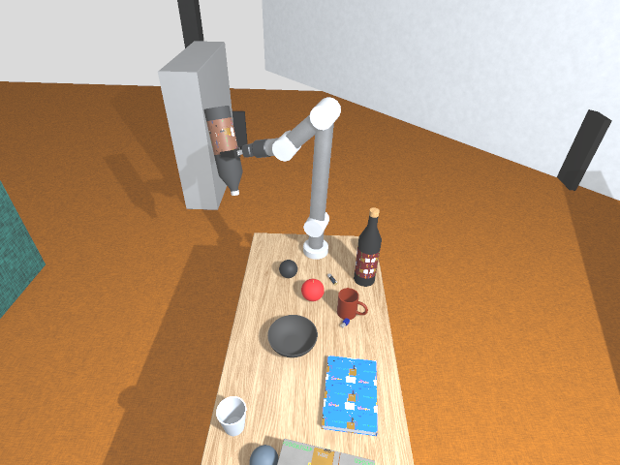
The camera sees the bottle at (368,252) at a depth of 127 centimeters.
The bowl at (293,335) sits 119 centimeters from the camera.
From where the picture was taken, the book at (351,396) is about 102 centimeters away.
